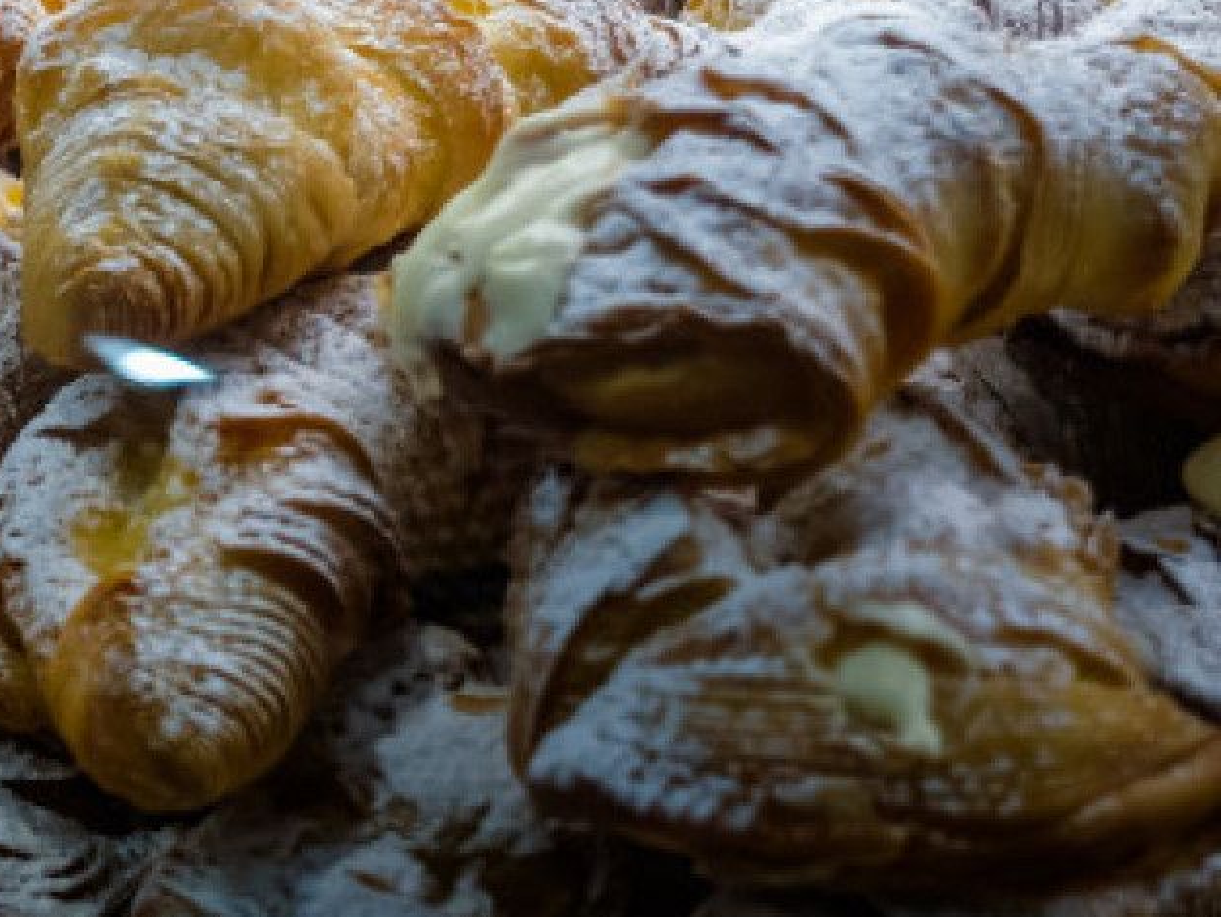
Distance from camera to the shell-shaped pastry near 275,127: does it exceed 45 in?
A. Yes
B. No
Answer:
B. No
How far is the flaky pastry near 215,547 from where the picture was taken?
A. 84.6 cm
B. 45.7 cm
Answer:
B. 45.7 cm
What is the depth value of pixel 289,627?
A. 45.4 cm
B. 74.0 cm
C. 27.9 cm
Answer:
A. 45.4 cm
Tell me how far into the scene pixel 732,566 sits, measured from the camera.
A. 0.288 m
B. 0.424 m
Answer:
B. 0.424 m
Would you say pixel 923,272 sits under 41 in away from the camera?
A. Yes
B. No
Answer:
A. Yes
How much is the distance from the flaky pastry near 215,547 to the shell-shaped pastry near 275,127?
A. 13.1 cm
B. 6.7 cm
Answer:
B. 6.7 cm
